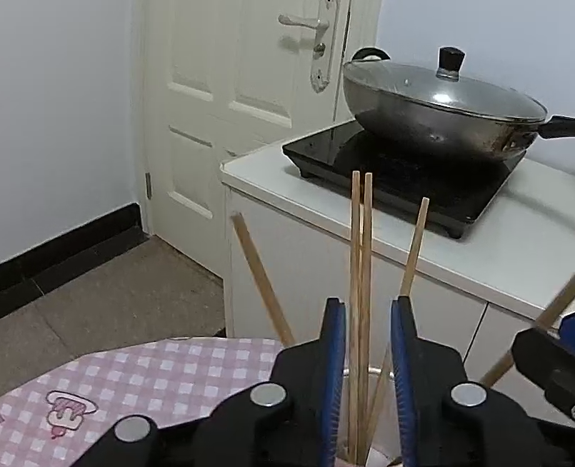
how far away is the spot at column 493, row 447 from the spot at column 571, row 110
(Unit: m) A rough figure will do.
Close to 0.84 meters.
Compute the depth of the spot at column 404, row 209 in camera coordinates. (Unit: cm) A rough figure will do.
That's 52 centimeters.
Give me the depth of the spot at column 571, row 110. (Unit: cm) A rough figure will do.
Estimated at 68 centimeters.
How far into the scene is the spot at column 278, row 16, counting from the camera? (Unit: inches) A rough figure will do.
The depth is 41 inches.
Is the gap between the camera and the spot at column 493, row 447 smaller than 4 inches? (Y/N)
Y
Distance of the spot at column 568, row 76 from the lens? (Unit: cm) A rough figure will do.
Close to 66 centimeters.
